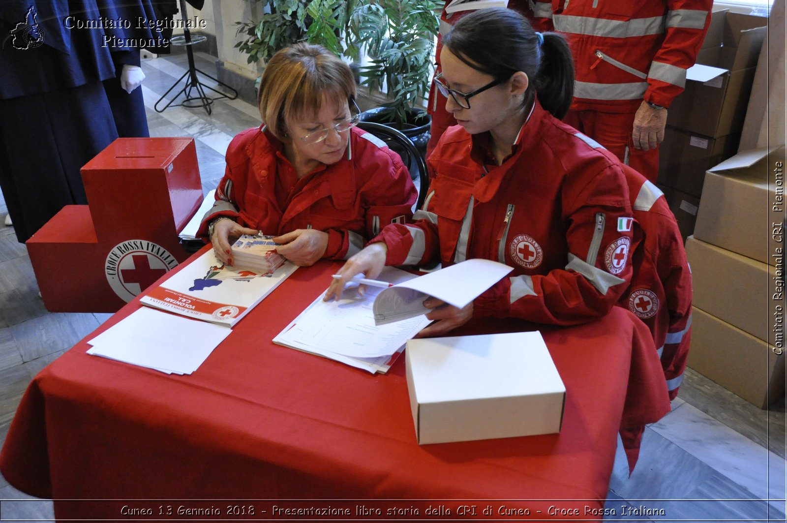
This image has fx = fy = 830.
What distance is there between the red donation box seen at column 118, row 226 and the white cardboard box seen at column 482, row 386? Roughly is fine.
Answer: 1.5 m
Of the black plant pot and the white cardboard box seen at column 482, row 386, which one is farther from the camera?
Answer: the black plant pot
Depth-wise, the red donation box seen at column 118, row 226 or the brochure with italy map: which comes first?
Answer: the brochure with italy map
